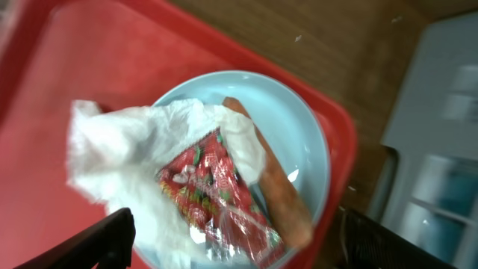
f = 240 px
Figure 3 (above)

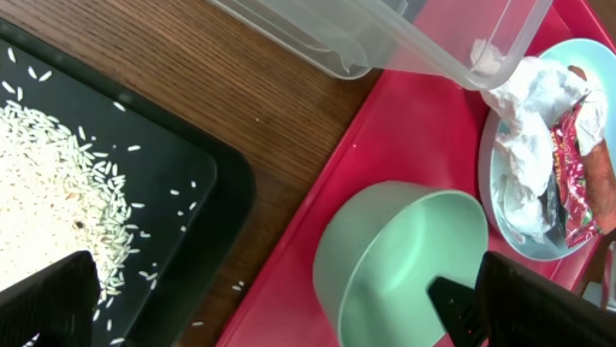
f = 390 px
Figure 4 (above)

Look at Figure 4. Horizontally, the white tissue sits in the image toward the right.
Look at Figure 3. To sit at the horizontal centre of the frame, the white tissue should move right.
